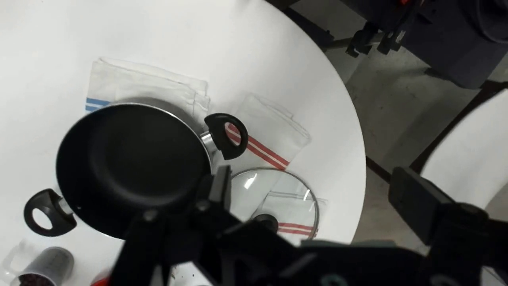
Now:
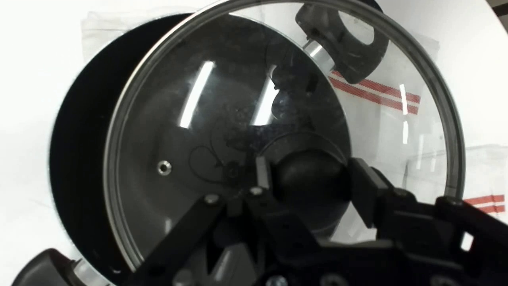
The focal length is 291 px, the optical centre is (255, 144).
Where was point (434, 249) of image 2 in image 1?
on the gripper
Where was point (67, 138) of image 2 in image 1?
[73, 143]
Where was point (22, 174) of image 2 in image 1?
[42, 136]
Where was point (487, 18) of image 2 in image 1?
[357, 129]
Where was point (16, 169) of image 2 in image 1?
[39, 132]
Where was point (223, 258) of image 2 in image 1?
on the gripper
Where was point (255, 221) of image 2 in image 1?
on the gripper
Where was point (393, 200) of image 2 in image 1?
on the gripper
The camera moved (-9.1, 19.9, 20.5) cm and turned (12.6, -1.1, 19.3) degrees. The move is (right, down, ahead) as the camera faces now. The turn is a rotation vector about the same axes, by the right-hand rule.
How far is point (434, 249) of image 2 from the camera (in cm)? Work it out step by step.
In image 1: it moves with the camera, so can't triangulate
Depth ≈ 8.7 cm
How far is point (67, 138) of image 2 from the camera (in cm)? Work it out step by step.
In image 1: (73, 143)
Lens distortion: small
With the camera's turn undone = (73, 143) rotated by (-12.6, 1.1, -19.3) degrees = (93, 269)
Disparity in y = 269 - 138 = 131 px
Pixels from centre = 269 - 144 = 125 px
Depth = (focal length * move down - pixels from centre * move ahead) / disparity = (291 * 19.9 - 125 * 20.5) / 131 = (5790.9 - 2562.5) / 131 = 3228.4 / 131 = 24.6 cm
